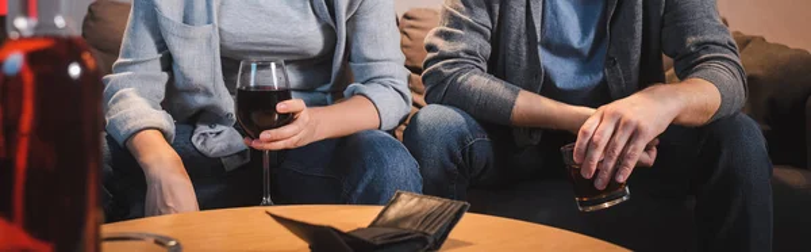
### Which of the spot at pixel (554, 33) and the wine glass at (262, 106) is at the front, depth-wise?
wine glass at (262, 106)

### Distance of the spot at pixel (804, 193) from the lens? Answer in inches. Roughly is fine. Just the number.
116

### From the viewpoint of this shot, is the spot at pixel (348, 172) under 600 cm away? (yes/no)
Yes.

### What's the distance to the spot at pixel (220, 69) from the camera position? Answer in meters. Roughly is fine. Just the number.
2.58

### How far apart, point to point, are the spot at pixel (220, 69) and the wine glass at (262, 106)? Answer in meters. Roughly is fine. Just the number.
0.45

